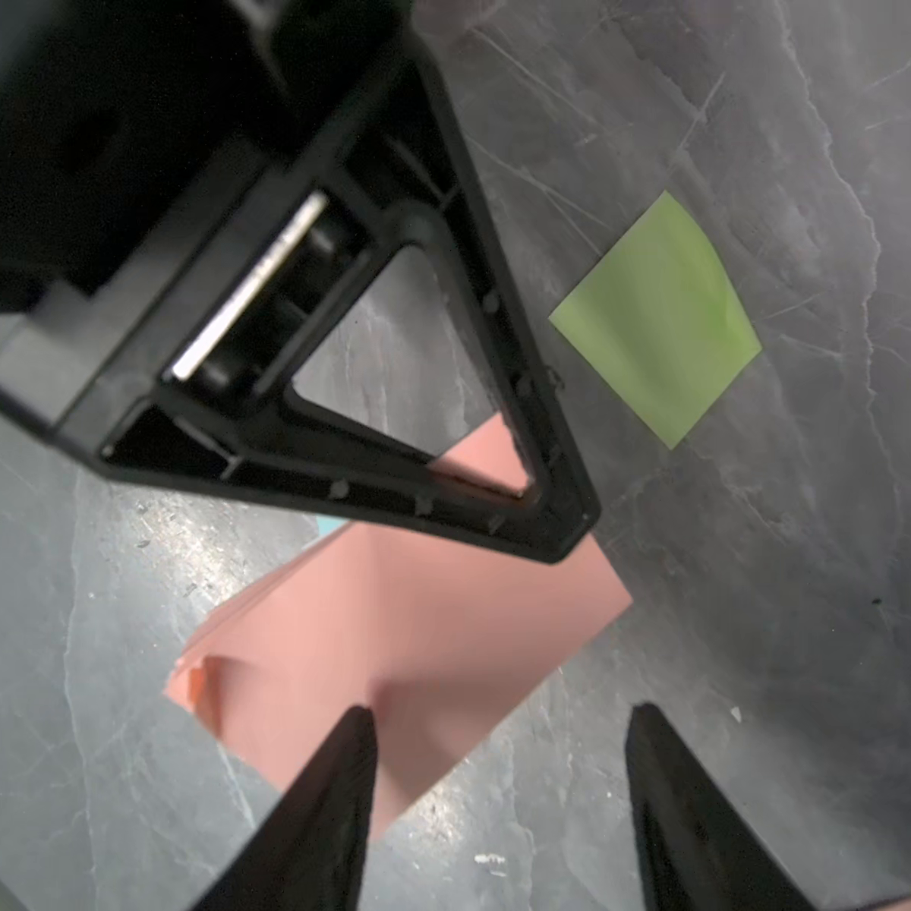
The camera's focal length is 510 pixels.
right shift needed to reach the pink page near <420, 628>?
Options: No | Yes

No

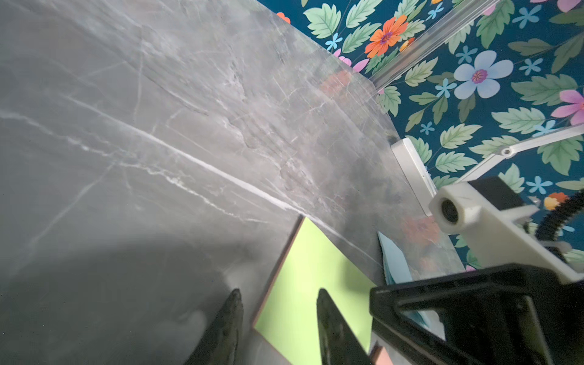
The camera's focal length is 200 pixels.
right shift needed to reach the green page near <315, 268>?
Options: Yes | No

Yes

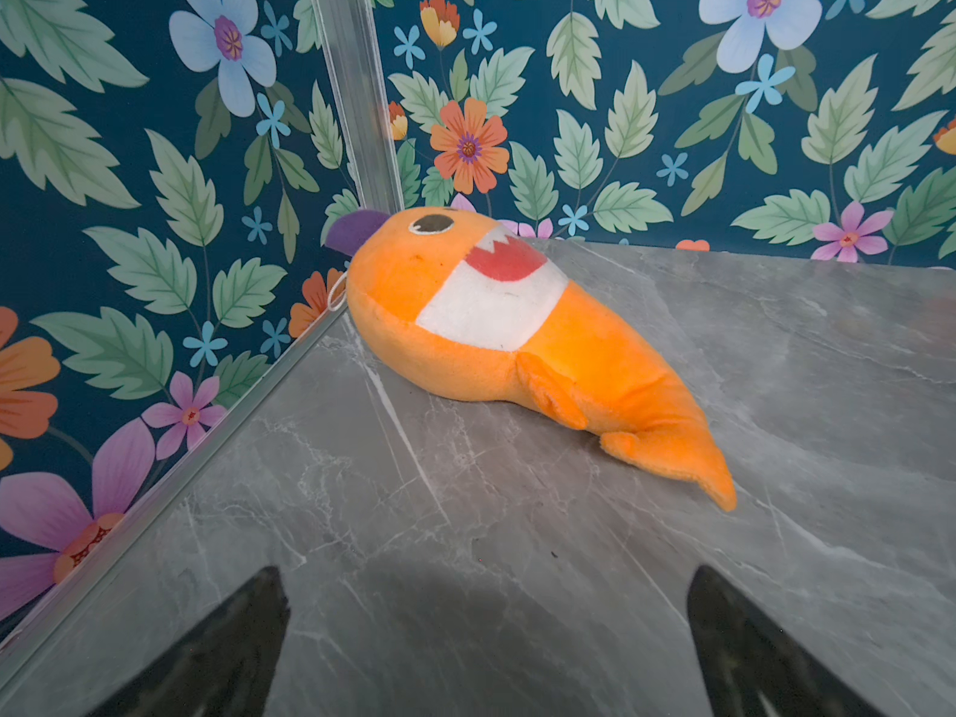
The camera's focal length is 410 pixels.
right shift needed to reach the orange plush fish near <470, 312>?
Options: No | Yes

No

